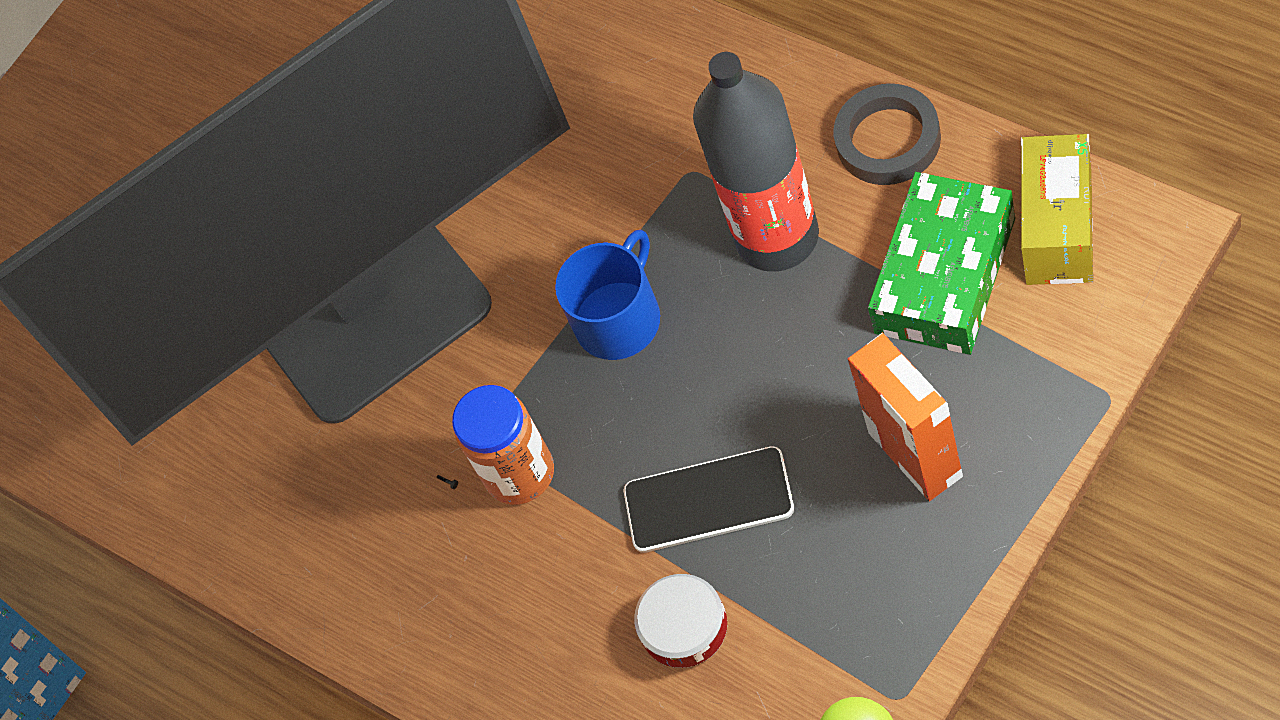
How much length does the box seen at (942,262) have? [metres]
0.17 m.
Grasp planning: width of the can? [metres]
0.08 m.
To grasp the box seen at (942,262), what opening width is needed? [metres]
0.11 m.
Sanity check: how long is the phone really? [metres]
0.16 m.
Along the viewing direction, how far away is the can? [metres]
2.31 m.
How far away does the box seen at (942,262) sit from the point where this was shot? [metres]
2.40 m.
